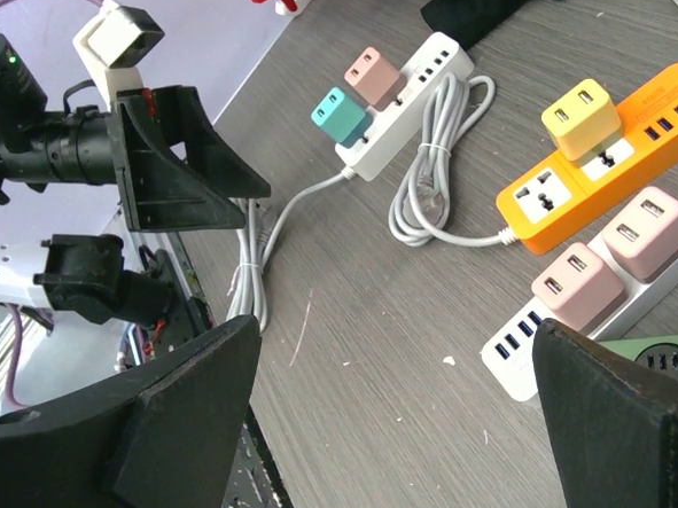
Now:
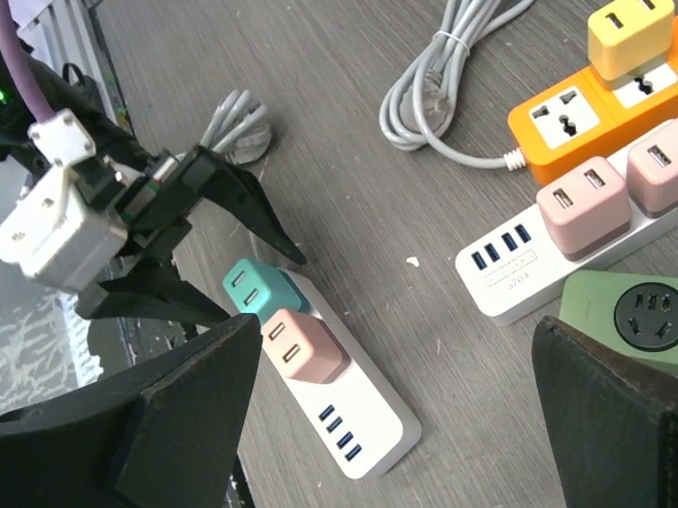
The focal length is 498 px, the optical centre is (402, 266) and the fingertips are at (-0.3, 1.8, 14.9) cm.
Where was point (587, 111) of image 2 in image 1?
[561, 188]
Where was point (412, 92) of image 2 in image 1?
[409, 196]
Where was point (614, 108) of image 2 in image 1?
[583, 182]
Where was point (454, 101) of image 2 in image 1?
[448, 194]
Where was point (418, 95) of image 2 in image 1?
[414, 198]
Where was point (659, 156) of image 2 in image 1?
[627, 232]
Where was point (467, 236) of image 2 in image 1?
[492, 329]
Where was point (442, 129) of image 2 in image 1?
[442, 220]
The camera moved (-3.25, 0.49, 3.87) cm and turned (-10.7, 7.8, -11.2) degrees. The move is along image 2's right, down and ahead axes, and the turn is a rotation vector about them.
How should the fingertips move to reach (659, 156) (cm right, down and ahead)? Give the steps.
In image 1: (627, 232)
Lens distortion: small
Corrected for the turn = (627, 232) rotated by (10.7, -7.8, 11.2) degrees = (565, 178)
Disparity in x = 565 - 659 = -94 px
Pixels from centre = 565 - 402 = 163 px
Depth = (focal length × move right - pixels from centre × move ahead) / disparity = (498 × (-3.25) - 163 × 3.87) / (-94) = (-1618.5 - 630.81) / (-94) = -2249.31 / (-94) = 23.9 cm
Right of the camera = (x - centre x) × depth / focal length = (659 - 402) × 23.9 / 498 = 12.3 cm
Down from the camera = (y - centre y) × depth / focal length = (156 - 266) × 23.9 / 498 = -5.3 cm
Offset = (right, down, depth) - fingertips = (12.3, -5.3, 23.9) - (-0.3, 1.8, 14.9) = (12.6, -7.1, 9.0) cm
Between the fingers? no
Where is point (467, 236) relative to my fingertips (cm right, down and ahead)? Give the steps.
In image 1: (492, 329)
Lens distortion: small
Corrected for the turn = (492, 329) rotated by (10.7, -7.8, 11.2) degrees = (418, 245)
Disparity in x = 418 - 467 = -49 px
Pixels from centre = 418 - 402 = 16 px
Depth = (focal length × move right - pixels from centre × move ahead) / disparity = (498 × (-3.25) - 16 × 3.87) / (-49) = (-1618.5 - 61.92) / (-49) = -1680.42 / (-49) = 34.3 cm
Right of the camera = (x - centre x) × depth / focal length = (467 - 402) × 34.3 / 498 = 4.5 cm
Down from the camera = (y - centre y) × depth / focal length = (236 - 266) × 34.3 / 498 = -2.1 cm
Offset = (right, down, depth) - fingertips = (4.5, -2.1, 34.3) - (-0.3, 1.8, 14.9) = (4.8, -3.9, 19.4) cm
Between the fingers? no
